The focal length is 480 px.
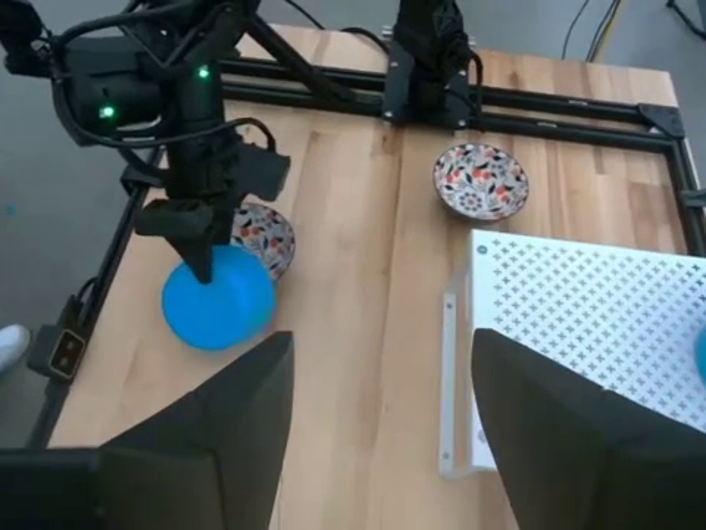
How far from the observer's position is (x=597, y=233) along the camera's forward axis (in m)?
0.641

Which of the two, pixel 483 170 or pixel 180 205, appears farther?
pixel 483 170

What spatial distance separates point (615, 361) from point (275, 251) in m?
0.362

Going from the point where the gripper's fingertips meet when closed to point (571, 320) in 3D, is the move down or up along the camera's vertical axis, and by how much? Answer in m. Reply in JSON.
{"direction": "down", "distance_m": 0.030}

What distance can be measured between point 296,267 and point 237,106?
0.291 meters

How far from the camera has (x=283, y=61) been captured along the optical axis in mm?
651

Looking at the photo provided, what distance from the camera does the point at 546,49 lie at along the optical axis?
2095 millimetres

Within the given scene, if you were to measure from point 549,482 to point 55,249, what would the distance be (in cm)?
179.6

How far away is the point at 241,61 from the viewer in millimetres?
743

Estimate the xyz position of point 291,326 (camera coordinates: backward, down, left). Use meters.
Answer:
(-0.557, 0.072, 0.072)

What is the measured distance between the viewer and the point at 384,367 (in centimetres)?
54.0

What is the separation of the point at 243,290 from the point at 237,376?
0.410m

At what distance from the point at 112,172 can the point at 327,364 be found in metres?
1.503

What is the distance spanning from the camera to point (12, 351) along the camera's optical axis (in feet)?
4.476

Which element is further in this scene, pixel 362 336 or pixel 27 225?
pixel 27 225

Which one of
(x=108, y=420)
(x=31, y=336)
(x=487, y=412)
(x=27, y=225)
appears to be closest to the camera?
(x=487, y=412)

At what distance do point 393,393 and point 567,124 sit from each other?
1.600 feet

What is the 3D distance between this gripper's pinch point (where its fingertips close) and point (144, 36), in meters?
0.349

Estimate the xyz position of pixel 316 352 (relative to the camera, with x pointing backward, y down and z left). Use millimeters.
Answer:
(-544, 100, 42)

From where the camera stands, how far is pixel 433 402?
20.63 inches

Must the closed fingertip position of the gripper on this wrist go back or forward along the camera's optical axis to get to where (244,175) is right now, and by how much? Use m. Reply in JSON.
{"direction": "forward", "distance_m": 0.329}

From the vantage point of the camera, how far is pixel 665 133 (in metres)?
0.713

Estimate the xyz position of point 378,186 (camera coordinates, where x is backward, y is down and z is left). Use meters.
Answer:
(-0.659, -0.108, -0.035)

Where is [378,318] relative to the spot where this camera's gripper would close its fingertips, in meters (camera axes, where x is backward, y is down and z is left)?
(-0.458, 0.045, -0.022)

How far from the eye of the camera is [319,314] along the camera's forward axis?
56.6 cm

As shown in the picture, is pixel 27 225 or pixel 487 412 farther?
pixel 27 225

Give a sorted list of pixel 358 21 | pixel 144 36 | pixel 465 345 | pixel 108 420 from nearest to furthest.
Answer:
pixel 144 36, pixel 465 345, pixel 108 420, pixel 358 21
